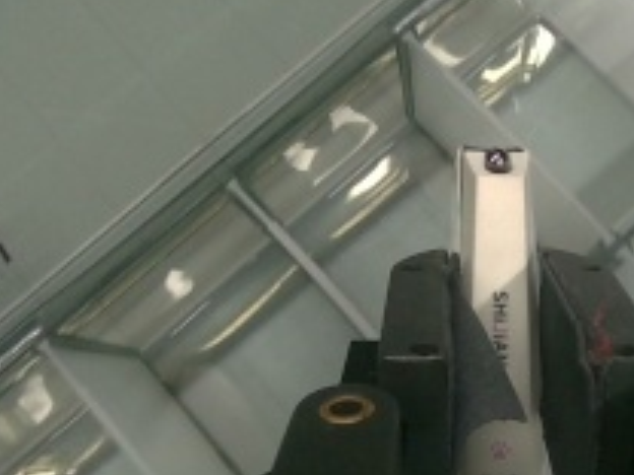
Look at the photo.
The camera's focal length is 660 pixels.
distance camera to the spot at 333,263: 6.9 inches.
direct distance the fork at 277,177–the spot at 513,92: Fork not found.
extra depth of the spot at 211,105 over the nail clipper at 501,351: 4.1 inches.
lens-to-spot at 504,10 distance: 7.2 inches.
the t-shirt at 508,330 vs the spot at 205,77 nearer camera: No t-shirt visible.
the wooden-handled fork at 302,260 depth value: No wooden-handled fork in view.
